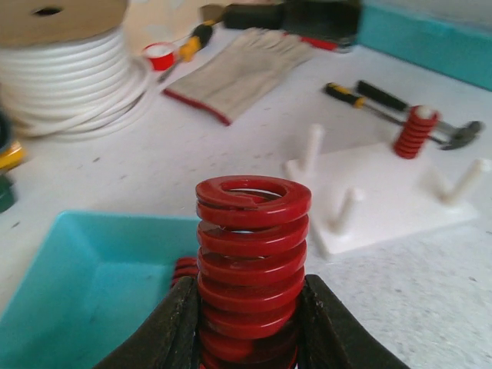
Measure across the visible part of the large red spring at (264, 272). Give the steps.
Actual span ≈ 2.9 cm
Endpoints: (199, 272), (304, 272)
Span in the image = 304 - 199 = 105 px
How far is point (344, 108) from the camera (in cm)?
42.5
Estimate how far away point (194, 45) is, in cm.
50.8
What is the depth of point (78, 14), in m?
0.347
